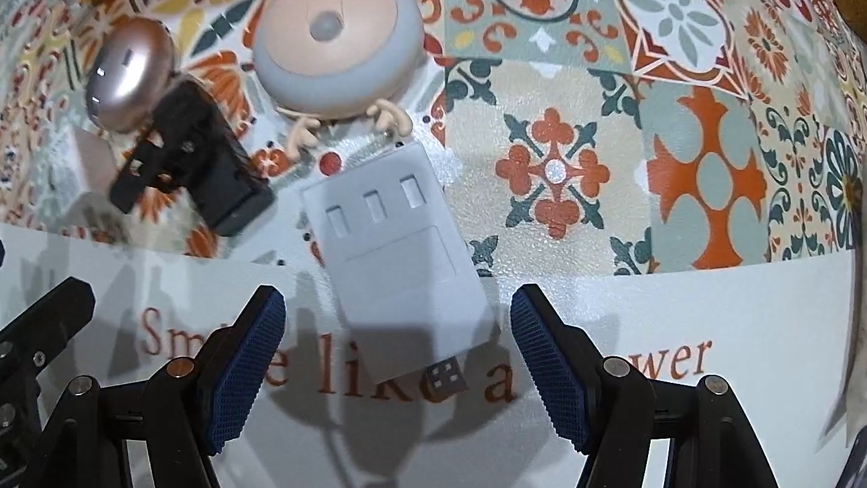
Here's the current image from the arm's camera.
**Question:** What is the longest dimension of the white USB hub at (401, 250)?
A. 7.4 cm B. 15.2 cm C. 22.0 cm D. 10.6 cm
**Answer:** A

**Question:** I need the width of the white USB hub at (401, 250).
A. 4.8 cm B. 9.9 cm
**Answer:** A

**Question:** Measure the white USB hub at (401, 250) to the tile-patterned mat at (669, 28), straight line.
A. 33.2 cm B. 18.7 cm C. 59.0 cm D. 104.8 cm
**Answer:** B

